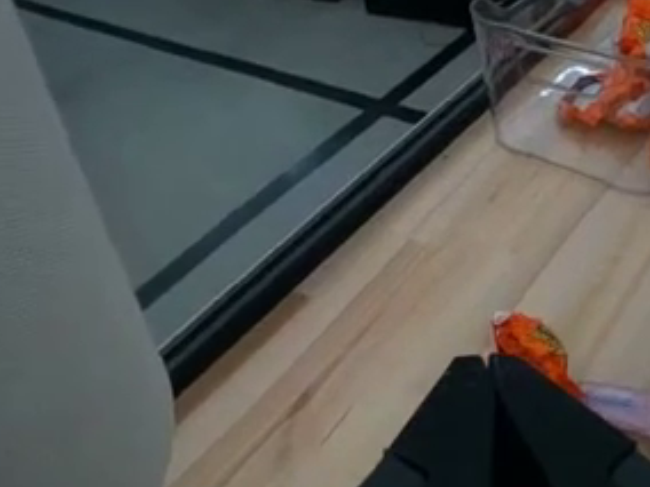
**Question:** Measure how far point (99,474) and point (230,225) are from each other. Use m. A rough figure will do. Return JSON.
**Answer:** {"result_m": 1.80}

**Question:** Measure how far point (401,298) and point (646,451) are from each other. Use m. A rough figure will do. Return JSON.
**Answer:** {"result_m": 0.17}

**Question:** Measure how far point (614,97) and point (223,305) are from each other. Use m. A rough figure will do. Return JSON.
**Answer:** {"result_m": 0.31}

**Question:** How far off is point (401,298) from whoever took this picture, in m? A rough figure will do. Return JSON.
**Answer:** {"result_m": 0.46}

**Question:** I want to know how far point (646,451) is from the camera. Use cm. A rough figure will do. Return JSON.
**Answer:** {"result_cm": 34}

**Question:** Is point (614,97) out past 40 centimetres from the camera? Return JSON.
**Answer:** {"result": true}

